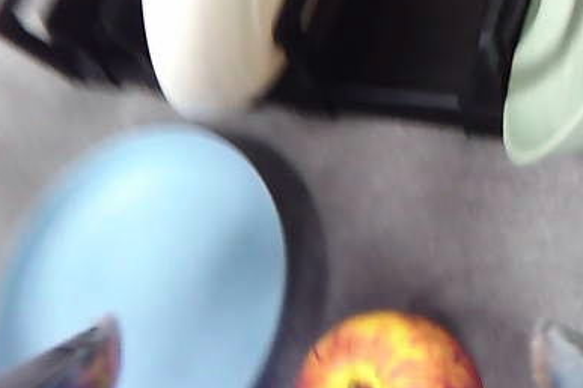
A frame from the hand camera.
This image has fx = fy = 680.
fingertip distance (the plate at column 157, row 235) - 287 mm
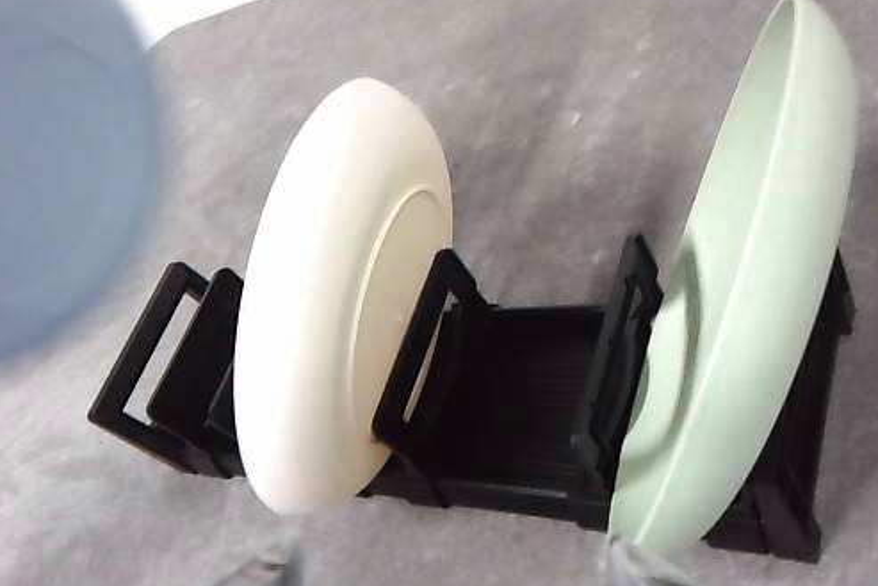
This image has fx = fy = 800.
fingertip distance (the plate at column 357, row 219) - 189 mm
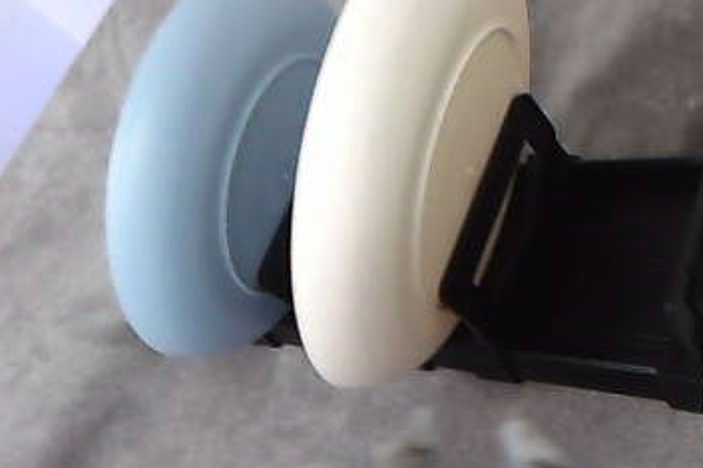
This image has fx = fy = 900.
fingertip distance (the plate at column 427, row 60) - 189 mm
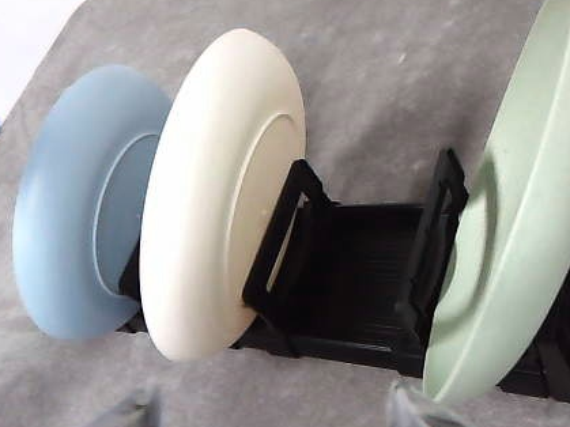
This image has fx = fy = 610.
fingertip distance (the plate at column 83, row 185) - 272 mm
